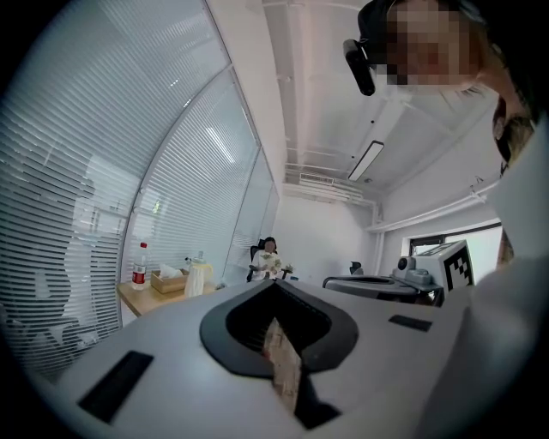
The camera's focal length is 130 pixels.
Query: Give me the depth of the spot at pixel (388, 255). (in m) Tell me briefly.
Result: The spot at pixel (388, 255) lies at roughly 2.7 meters from the camera.
Query: Give me the depth of the spot at pixel (208, 113). (in m) Tell me briefly.
Result: The spot at pixel (208, 113) lies at roughly 0.7 meters from the camera.
Query: Give me the depth of the spot at pixel (349, 121). (in m) Tell me briefly.
Result: The spot at pixel (349, 121) lies at roughly 1.9 meters from the camera.
Query: Give me the depth of the spot at pixel (292, 108). (in m) Tell me briefly.
Result: The spot at pixel (292, 108) lies at roughly 2.1 meters from the camera.
Query: Give me the depth of the spot at pixel (347, 175). (in m) Tell me briefly.
Result: The spot at pixel (347, 175) lies at roughly 3.3 meters from the camera.
Query: Give me the depth of the spot at pixel (343, 235). (in m) Tell me briefly.
Result: The spot at pixel (343, 235) lies at roughly 3.6 meters from the camera.
